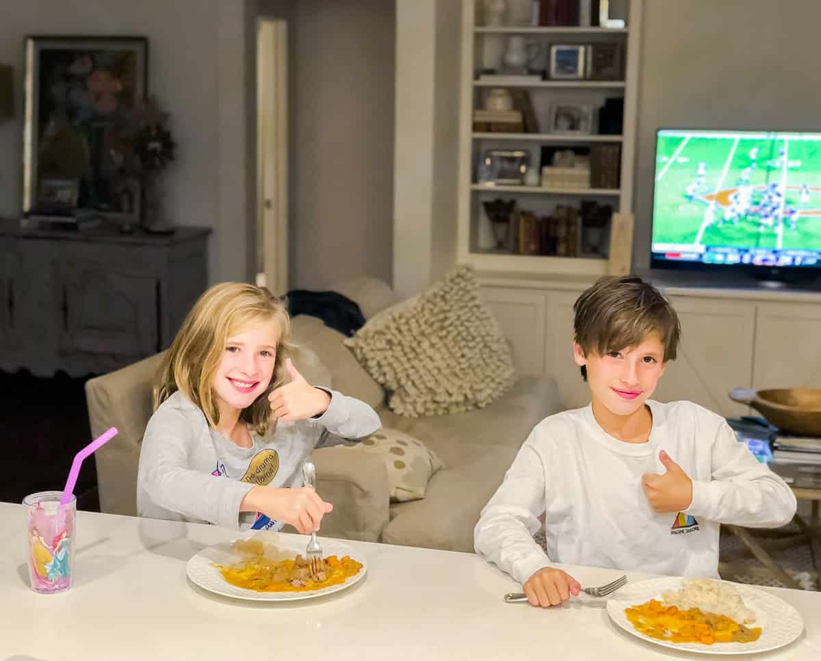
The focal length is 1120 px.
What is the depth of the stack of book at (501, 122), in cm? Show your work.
Edges: (472, 120), (523, 121)
True span ≈ 24.3 cm
Apparent span = sqrt((523 - 472)^2 + (121 - 120)^2) = 51 px
Distance from the camera = focal length * true span / apparent span = 1120 * 24.3 / 51 = 533.6 cm
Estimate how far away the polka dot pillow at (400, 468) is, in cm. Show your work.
Edges: (381, 428), (423, 498)
True span ≈ 21.6 cm
Apparent span = sqrt((423 - 381)^2 + (498 - 428)^2) = 82 px
Distance from the camera = focal length * true span / apparent span = 1120 * 21.6 / 82 = 295.0 cm
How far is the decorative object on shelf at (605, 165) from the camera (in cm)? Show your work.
Edges: (605, 142), (605, 189)
True span ≈ 21.8 cm
Apparent span = 189 - 142 = 47 px
Distance from the camera = focal length * true span / apparent span = 1120 * 21.8 / 47 = 519.5 cm
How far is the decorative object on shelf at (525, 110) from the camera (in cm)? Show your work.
Edges: (519, 88), (530, 133)
True span ≈ 22.4 cm
Apparent span = sqrt((530 - 519)^2 + (133 - 88)^2) = 46 px
Distance from the camera = focal length * true span / apparent span = 1120 * 22.4 / 46 = 545.4 cm
